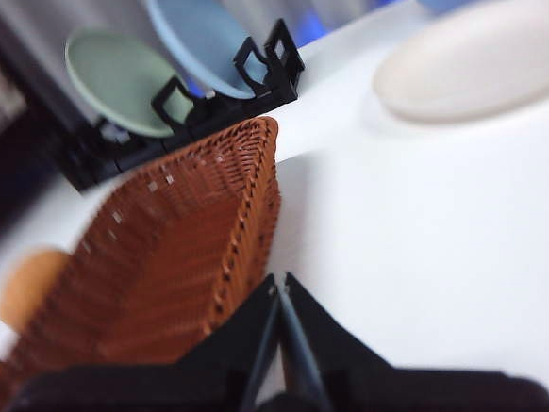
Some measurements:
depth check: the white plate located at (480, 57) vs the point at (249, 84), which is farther point at (249, 84)
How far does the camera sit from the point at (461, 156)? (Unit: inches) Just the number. 12.3
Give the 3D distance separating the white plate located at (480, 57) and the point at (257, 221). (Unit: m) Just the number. 0.273
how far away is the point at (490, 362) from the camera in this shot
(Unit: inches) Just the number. 7.6
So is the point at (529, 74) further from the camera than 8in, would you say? yep
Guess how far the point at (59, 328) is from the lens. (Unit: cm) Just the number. 32.4
